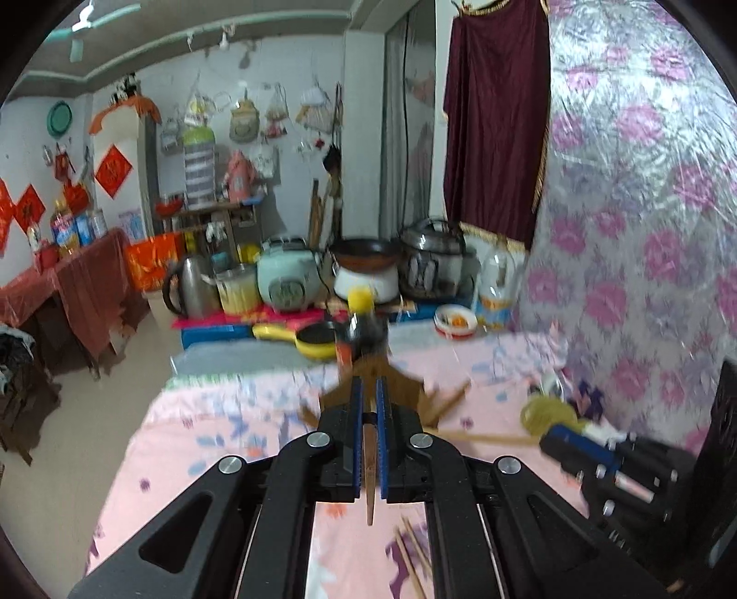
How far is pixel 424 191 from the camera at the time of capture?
7.223 ft

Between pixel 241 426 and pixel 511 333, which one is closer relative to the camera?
pixel 241 426

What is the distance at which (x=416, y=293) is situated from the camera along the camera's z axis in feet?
3.222

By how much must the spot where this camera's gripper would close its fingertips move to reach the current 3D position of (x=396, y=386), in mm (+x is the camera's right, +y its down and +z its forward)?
(36, 62, 237)

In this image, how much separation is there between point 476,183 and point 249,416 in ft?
3.355

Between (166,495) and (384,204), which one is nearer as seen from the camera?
(166,495)

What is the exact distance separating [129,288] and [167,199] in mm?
672

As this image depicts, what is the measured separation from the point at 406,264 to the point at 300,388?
1.926 feet

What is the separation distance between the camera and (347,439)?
81mm

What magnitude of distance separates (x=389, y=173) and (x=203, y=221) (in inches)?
59.24

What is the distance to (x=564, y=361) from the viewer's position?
24.94 inches

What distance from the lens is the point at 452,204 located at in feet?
3.378

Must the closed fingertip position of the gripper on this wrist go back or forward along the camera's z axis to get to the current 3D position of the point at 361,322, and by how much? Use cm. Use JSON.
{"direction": "forward", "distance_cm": 24.7}

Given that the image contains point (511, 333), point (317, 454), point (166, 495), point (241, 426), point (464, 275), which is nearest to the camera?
point (317, 454)

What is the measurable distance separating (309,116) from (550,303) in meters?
2.176

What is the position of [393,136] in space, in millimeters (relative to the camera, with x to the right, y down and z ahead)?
(184, -1410, 1936)

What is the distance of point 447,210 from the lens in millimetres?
1056

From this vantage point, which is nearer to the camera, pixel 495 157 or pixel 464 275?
pixel 495 157

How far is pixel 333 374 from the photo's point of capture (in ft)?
2.024

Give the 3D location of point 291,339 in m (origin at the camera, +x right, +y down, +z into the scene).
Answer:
(-0.216, 0.071, 0.757)

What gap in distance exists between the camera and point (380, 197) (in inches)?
85.67

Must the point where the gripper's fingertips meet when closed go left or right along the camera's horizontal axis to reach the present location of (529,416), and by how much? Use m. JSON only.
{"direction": "right", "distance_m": 0.276}

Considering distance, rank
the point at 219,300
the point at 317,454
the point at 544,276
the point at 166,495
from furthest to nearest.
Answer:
the point at 219,300 → the point at 544,276 → the point at 166,495 → the point at 317,454

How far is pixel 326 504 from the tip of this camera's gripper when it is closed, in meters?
0.323

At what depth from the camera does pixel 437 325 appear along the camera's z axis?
753 mm

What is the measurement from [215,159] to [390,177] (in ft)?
4.772

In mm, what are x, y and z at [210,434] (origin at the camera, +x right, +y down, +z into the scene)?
(-302, 228, 440)
